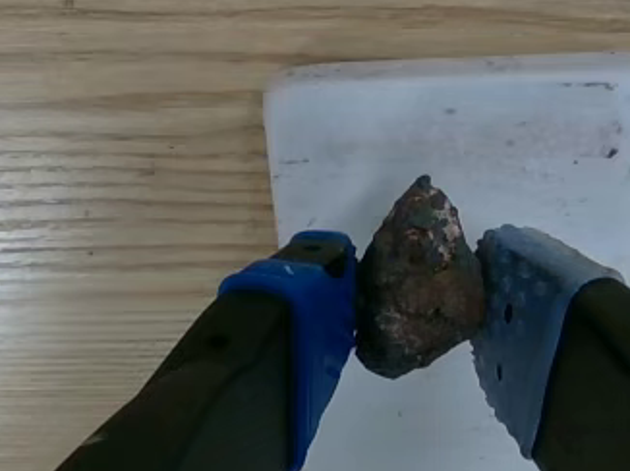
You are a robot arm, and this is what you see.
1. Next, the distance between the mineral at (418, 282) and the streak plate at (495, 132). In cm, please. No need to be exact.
Approximately 3 cm
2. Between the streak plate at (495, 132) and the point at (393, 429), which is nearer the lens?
The streak plate at (495, 132)
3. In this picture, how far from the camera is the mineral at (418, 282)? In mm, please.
Approximately 121 mm
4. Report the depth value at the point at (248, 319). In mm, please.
Approximately 104 mm
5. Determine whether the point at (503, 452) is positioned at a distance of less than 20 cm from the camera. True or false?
True
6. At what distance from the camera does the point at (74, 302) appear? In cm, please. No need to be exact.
Approximately 15 cm
